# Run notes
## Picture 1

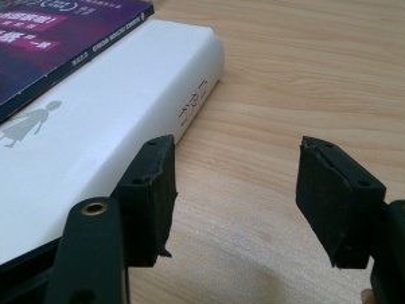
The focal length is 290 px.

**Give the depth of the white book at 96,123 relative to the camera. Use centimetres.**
around 13.6 centimeters

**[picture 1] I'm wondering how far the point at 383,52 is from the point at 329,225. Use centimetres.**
around 22.4 centimeters

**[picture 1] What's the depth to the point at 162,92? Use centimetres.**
around 15.2 centimeters

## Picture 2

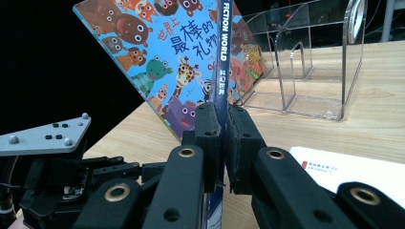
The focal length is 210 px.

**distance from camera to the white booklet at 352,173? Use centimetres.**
around 18.2 centimeters

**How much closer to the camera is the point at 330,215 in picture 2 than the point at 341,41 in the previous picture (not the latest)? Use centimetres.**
20.7 centimeters

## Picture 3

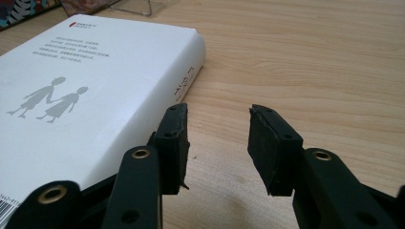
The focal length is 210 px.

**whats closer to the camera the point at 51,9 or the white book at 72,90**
the white book at 72,90

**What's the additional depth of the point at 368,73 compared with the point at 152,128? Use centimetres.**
around 6.7 centimeters

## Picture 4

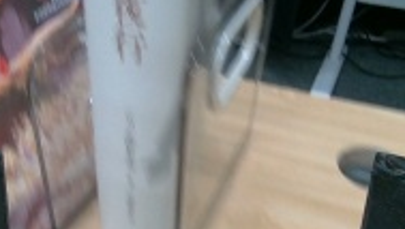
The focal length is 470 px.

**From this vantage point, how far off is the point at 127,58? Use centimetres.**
around 17.2 centimeters

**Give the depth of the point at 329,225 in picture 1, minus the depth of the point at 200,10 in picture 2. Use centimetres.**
-27.7 centimeters

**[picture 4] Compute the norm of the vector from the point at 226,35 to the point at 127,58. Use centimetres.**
around 5.6 centimeters

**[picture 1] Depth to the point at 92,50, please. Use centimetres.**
around 16.9 centimeters

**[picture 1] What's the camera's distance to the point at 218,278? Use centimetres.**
around 12.4 centimeters

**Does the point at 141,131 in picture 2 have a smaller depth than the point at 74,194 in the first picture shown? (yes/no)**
no

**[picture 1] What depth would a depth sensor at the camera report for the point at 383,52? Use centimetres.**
around 24.1 centimeters

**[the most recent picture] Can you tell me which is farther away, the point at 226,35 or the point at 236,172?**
the point at 236,172

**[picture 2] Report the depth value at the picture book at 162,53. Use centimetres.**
around 31.7 centimeters

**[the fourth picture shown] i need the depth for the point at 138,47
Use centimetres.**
around 17.0 centimeters

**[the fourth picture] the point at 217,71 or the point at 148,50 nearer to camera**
the point at 148,50

